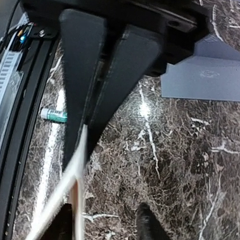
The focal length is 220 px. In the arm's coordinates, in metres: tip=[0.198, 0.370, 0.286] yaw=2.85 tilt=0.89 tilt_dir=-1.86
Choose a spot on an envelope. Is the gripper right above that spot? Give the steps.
Envelope: at (212, 73)
Going straight down, the gripper lands at: (105, 202)
Offset right in the picture ~ 0.238 m
Offset up in the picture ~ 0.253 m
Picture right, in the arm's axes = (cos(yaw), sin(yaw)) = (cos(2.85), sin(2.85)) = (-0.958, 0.287)
Picture up, in the arm's axes = (-sin(yaw), cos(yaw)) = (-0.287, -0.958)
Move = offset right * picture right + offset up * picture up = 0.238 * (-0.958, 0.287) + 0.253 * (-0.287, -0.958) = (-0.301, -0.174) m
Goal = tip + move = (0.198, 0.370) + (-0.301, -0.174) = (-0.103, 0.196) m
Distance to move = sqrt((-0.301)**2 + (-0.174)**2) = 0.348 m
Lined up (within 0.02 m)? 0.348 >= 0.02, so no
